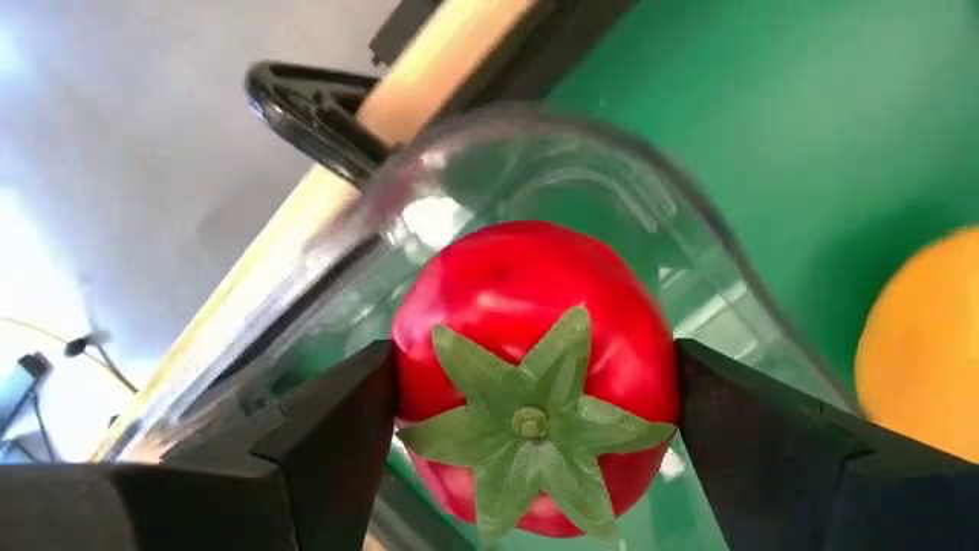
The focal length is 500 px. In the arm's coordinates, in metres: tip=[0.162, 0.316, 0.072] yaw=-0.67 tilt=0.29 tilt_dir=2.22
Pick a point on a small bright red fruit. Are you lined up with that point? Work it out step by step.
Small bright red fruit: at (534, 381)
Where the gripper would land: (538, 366)
Error right in the picture: about 0.003 m
Error up in the picture: about 0.007 m, ignoring height (the point only appears below the landing spot because of the viewpoint)
Picture right, in the arm's axes = (cos(yaw), sin(yaw)) = (cos(-0.67), sin(-0.67)) = (0.784, -0.621)
Picture up, in the arm's axes = (-sin(yaw), cos(yaw)) = (0.621, 0.784)
Move = error right * picture right + error up * picture up = 0.003 * (0.784, -0.621) + 0.007 * (0.621, 0.784) = (0.007, 0.004) m
New position = tip + move = (0.162, 0.316) + (0.007, 0.004) = (0.169, 0.320) m
Distance to move = sqrt(0.007^2 + 0.004^2) = 0.008 m
Lined up (within 0.02 m)? 0.008 < 0.02, so yes
